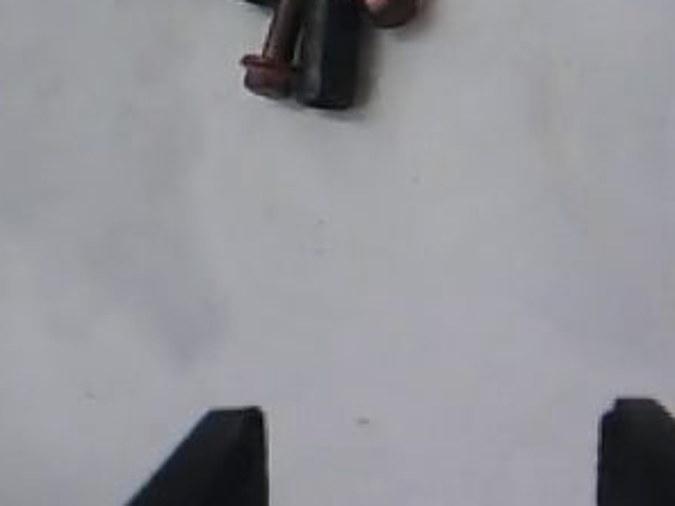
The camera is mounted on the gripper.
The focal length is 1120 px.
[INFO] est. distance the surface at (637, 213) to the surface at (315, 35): 4 inches.
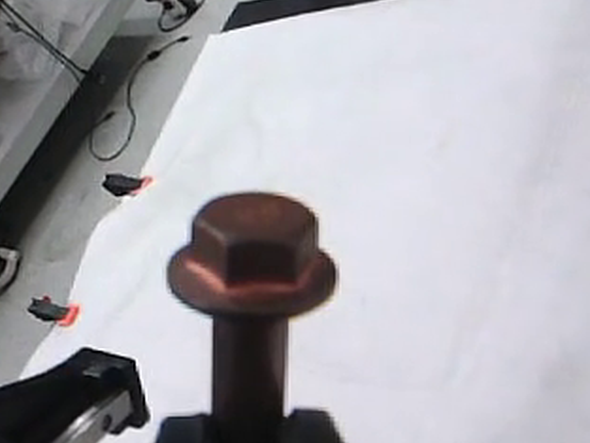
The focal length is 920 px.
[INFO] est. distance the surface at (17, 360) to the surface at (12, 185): 21 inches.
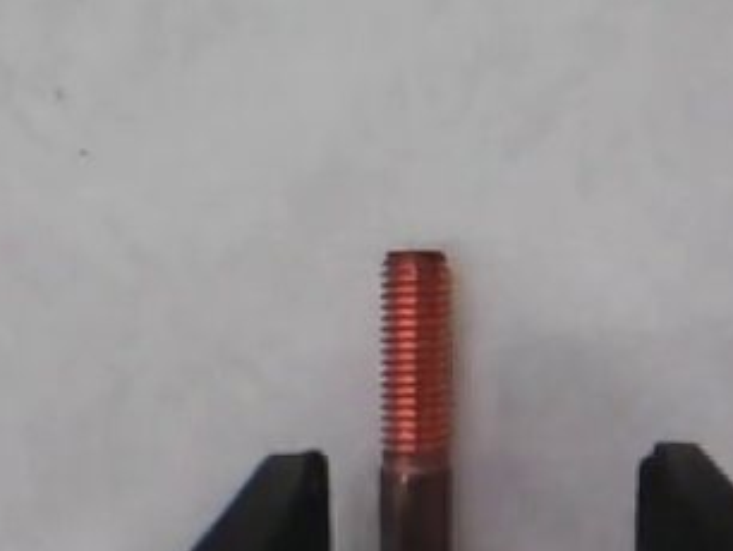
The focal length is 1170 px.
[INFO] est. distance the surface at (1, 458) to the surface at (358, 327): 2 inches.
